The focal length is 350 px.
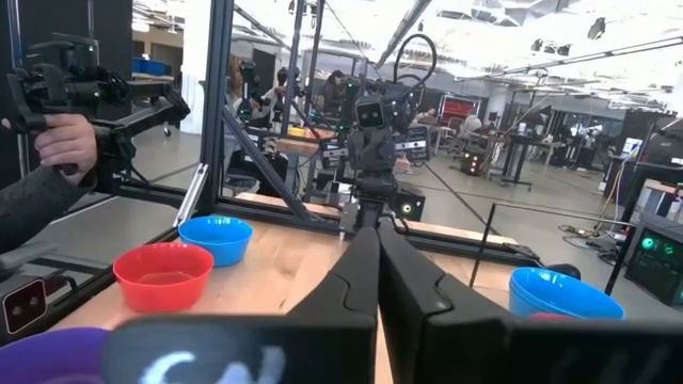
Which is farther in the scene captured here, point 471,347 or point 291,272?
point 291,272

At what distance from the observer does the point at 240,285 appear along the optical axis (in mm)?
505

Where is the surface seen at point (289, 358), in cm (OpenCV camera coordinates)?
(-0.5, 1.7, 3.3)

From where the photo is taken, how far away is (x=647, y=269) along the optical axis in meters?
2.499

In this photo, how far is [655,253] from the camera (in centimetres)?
246.6

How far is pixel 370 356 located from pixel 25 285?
1.461 feet

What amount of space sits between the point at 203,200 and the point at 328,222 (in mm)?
270

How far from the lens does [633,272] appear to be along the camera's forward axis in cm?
260.1

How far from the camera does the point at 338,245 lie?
696mm

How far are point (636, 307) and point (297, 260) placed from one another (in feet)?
8.748

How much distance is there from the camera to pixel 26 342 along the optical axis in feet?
0.967

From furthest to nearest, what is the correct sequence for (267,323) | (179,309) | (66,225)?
(66,225) > (179,309) > (267,323)

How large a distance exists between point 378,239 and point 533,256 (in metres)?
0.766

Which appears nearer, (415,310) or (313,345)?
(313,345)

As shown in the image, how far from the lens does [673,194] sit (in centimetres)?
254.2

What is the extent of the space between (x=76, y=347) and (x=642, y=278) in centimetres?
336.7

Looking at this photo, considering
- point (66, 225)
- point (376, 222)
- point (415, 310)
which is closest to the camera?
point (415, 310)

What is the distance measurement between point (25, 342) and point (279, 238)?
422 mm

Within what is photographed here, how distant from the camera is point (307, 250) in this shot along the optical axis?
2.142 ft

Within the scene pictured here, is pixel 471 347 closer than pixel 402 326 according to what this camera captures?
Yes

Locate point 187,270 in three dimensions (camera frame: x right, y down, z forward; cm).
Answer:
(-22.3, 12.0, 50.0)

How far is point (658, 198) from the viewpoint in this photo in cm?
264.3

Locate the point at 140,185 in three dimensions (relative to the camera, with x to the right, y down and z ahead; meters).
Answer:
(-0.454, -0.008, 0.778)
